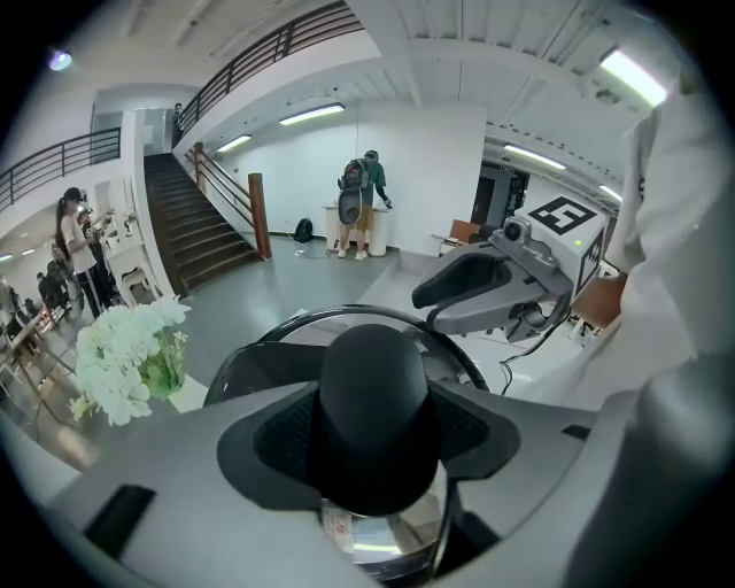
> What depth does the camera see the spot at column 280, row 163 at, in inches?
That's 111.0 in.
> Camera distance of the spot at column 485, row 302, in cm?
Roughly 12.1 cm.
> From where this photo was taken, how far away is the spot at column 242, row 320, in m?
About 1.339 m from the camera.
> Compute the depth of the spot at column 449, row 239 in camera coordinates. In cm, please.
Approximately 232.7 cm.
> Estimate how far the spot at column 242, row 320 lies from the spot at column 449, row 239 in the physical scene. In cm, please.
Close to 270.0 cm.
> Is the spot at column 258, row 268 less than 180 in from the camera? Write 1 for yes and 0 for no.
1
